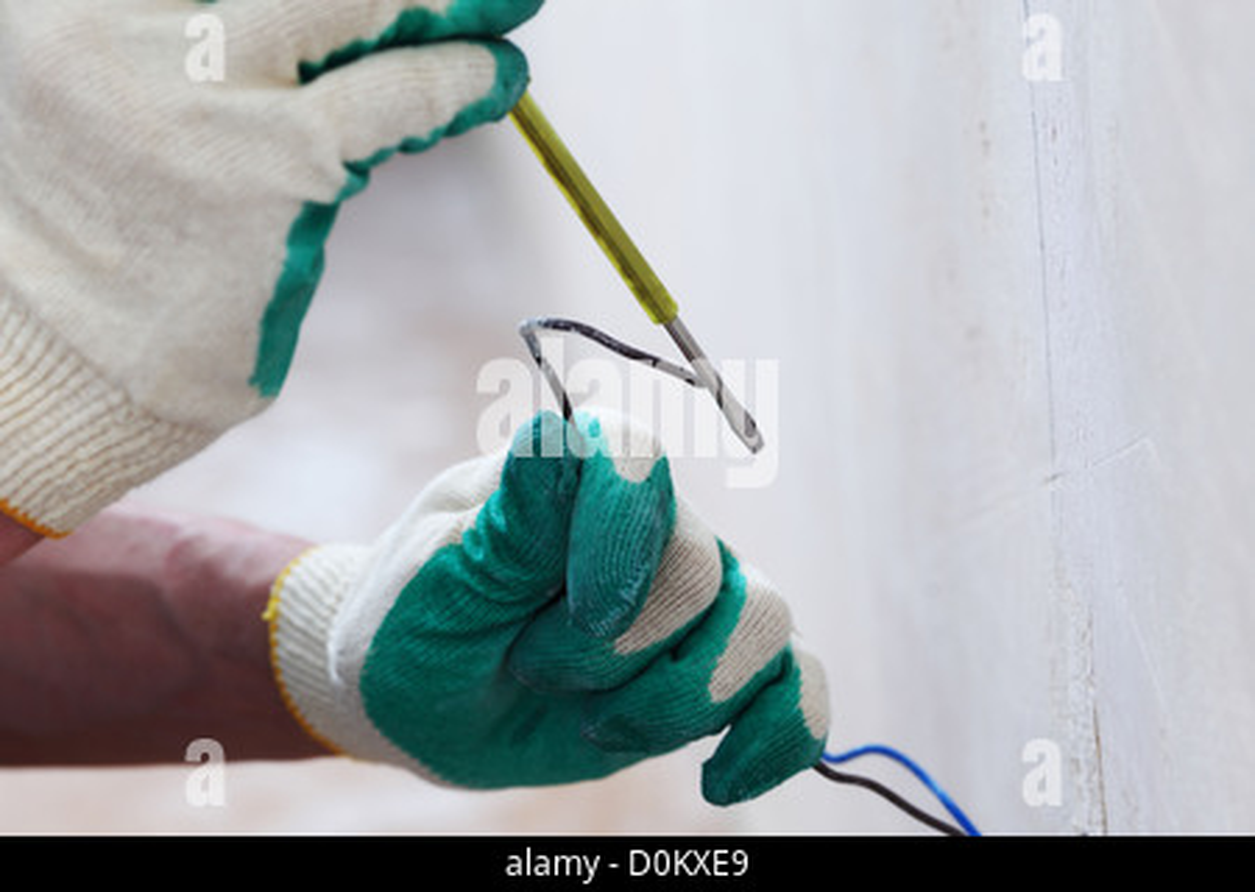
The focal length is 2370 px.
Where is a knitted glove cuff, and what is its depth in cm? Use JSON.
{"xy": [313, 645], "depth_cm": 95.8}
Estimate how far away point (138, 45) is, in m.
0.69
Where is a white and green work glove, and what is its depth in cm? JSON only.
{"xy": [548, 628], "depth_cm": 81.5}
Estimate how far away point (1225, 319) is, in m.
0.63
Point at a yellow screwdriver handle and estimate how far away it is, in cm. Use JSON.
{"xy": [595, 213], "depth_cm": 72.1}
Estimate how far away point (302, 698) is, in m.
0.98
